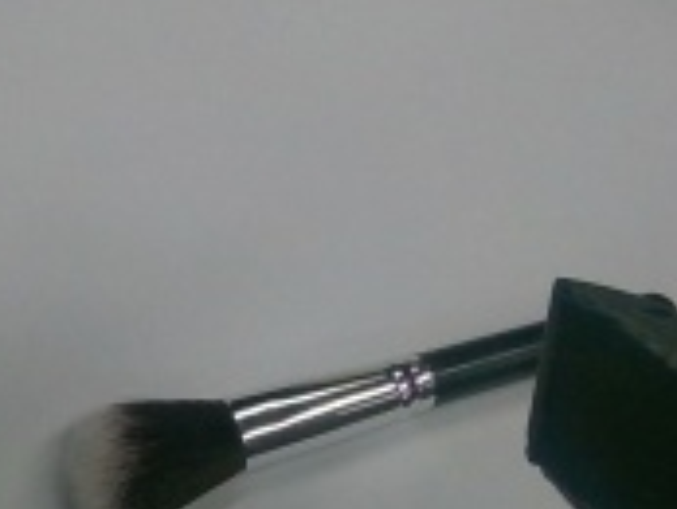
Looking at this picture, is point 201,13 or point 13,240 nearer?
point 13,240

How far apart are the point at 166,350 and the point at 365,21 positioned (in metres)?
0.14

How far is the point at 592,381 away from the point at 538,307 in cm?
13.8

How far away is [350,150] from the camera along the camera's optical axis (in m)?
0.24

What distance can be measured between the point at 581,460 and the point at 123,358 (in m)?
0.11

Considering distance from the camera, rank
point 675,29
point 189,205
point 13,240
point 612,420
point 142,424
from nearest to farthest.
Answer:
point 612,420 < point 142,424 < point 13,240 < point 189,205 < point 675,29

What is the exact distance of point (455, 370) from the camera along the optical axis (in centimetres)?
20.6

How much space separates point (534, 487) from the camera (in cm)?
19.7

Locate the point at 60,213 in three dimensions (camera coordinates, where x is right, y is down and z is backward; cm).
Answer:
(-6.8, -1.0, -20.0)

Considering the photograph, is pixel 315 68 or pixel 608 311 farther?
pixel 315 68

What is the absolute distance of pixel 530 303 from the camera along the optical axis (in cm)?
23.0

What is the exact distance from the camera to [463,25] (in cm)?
29.6

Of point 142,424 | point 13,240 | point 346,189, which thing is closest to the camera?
point 142,424

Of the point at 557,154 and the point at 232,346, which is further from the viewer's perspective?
the point at 557,154

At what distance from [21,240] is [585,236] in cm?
15.1

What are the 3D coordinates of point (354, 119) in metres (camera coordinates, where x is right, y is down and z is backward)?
(0.003, -0.039, -0.253)

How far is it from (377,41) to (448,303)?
9.9cm

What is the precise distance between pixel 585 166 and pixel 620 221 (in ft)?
0.07

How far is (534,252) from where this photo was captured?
24.1 cm

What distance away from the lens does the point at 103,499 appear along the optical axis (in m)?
0.16

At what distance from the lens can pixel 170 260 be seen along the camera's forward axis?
0.662ft

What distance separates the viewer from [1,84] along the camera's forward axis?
21.9 centimetres

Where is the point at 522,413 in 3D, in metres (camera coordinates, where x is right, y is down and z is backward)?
(0.041, 0.037, -0.208)
